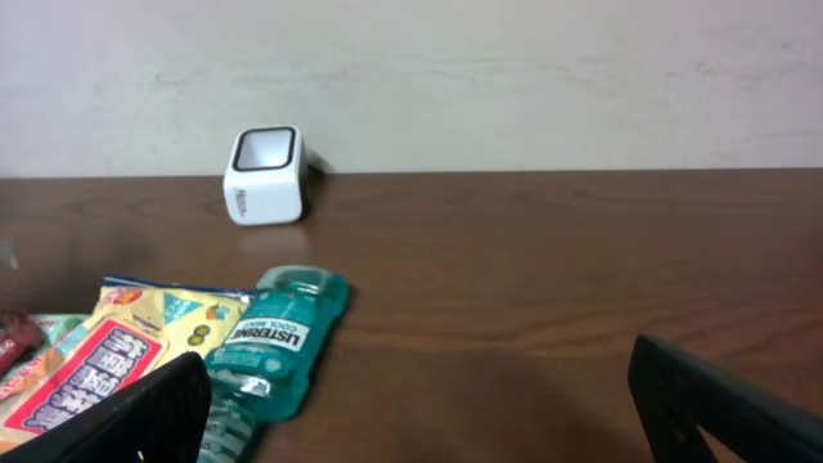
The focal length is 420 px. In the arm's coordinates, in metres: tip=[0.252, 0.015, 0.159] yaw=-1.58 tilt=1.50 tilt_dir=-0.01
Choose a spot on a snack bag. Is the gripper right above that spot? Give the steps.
Snack bag: pixel (149, 323)
Spot straight below the gripper: below the image
Error right in the image: about -0.200 m
Error up in the image: about 0.170 m
Image right, in the arm's axes = (cos(yaw), sin(yaw)) = (cos(-1.58), sin(-1.58)) = (-0.009, -1.000)
Image up, in the arm's axes = (-sin(yaw), cos(yaw)) = (1.000, -0.009)
Move = error right * image right + error up * image up = -0.200 * (-0.009, -1.000) + 0.170 * (1.000, -0.009) = (0.172, 0.198) m
Goal = tip + move = (0.252, 0.015) + (0.172, 0.198) = (0.424, 0.213) m
Length of the move = sqrt(0.172^2 + 0.198^2) = 0.262 m
Lined up (within 0.02 m)? 0.262 >= 0.02, so no
